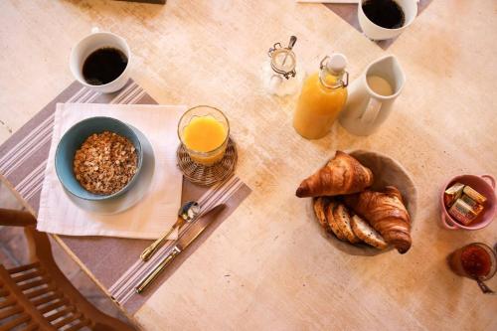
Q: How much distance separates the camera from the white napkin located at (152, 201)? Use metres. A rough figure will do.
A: Approximately 1.00 metres.
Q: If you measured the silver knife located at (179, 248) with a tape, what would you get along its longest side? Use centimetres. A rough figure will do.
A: Approximately 22 centimetres.
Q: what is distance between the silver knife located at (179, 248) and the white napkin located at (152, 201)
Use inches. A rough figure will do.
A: Approximately 4 inches.
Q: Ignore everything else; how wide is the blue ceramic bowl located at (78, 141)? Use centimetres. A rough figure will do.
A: Approximately 15 centimetres.
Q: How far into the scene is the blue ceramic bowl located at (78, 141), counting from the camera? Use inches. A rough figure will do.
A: Approximately 39 inches.
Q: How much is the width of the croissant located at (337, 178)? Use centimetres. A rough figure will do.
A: Approximately 6 centimetres.
